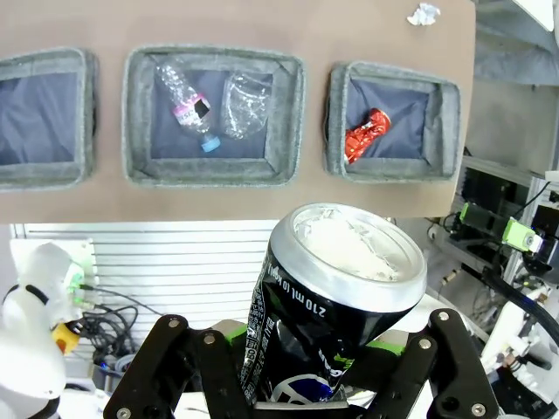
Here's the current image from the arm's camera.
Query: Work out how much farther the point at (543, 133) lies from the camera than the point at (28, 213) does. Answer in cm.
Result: From the viewpoint, the point at (543, 133) is farther than the point at (28, 213) by approximately 153.2 cm.
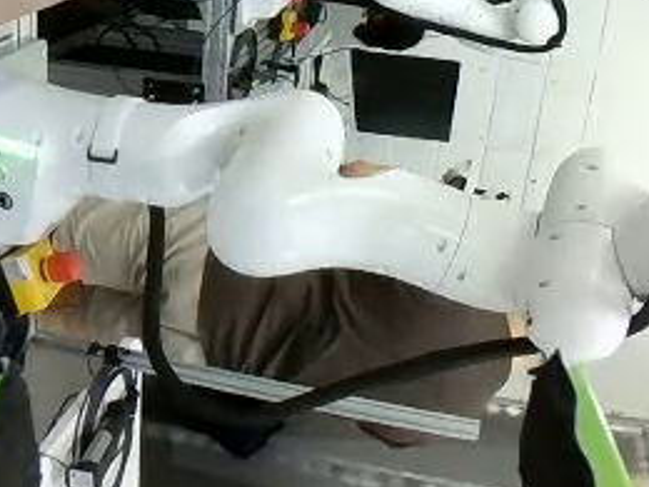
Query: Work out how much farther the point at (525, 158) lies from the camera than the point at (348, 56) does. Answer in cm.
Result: From the viewpoint, the point at (525, 158) is farther than the point at (348, 56) by approximately 86.4 cm.
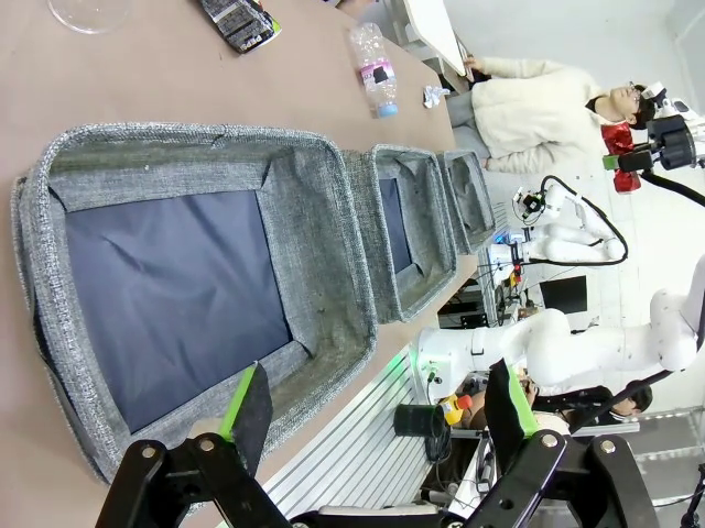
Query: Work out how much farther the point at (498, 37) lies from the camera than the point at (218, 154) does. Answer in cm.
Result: From the viewpoint, the point at (498, 37) is farther than the point at (218, 154) by approximately 266.7 cm.
